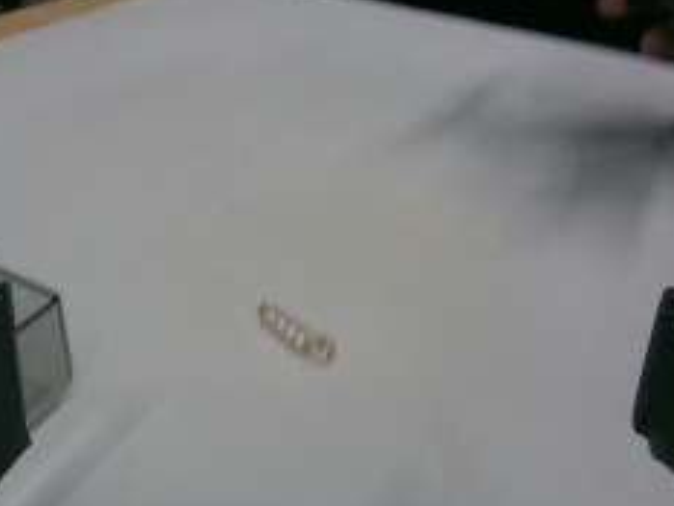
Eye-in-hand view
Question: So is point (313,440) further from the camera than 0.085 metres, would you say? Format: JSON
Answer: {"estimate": true}

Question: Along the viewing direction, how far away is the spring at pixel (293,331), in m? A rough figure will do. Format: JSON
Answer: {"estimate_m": 0.24}

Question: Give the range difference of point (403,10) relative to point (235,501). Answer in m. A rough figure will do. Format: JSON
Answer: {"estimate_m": 0.43}

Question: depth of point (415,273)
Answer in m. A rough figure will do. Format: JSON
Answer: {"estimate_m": 0.28}

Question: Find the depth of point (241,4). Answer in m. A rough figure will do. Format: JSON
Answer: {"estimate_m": 0.58}

